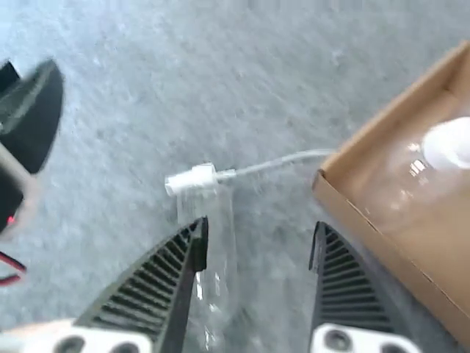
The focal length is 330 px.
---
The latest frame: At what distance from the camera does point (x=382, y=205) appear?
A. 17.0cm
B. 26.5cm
B.
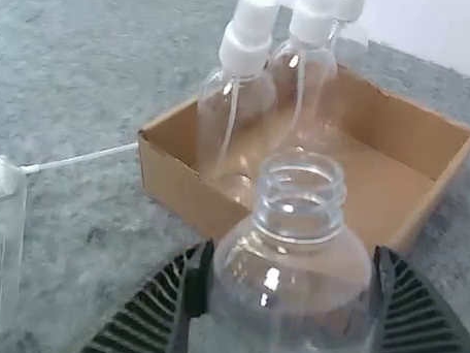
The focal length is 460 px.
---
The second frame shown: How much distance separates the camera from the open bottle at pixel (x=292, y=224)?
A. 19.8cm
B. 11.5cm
B.
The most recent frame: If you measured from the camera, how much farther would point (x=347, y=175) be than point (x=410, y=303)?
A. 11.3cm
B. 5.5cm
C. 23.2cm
C.
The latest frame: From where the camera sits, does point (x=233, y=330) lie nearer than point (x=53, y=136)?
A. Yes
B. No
A.
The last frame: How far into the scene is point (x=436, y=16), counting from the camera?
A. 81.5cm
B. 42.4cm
B.
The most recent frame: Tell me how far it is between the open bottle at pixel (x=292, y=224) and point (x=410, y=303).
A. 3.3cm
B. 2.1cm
A.
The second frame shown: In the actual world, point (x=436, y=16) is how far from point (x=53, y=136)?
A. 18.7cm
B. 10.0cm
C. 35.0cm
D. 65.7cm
C.
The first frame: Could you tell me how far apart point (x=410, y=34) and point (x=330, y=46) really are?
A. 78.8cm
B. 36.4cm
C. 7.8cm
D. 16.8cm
C.
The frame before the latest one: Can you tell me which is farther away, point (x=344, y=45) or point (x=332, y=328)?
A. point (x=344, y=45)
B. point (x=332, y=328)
A.
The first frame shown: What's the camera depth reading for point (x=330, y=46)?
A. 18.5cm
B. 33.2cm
B.
